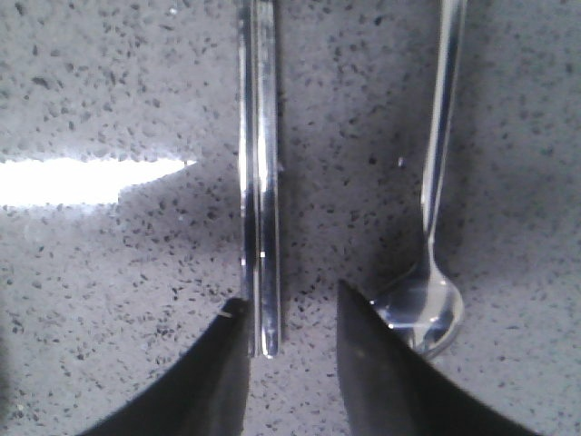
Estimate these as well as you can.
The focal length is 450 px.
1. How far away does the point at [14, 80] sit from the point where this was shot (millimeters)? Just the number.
129
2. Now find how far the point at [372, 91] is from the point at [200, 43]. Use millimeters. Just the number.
53
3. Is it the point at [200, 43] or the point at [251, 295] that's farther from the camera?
point at [251, 295]
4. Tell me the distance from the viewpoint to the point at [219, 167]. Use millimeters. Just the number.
141
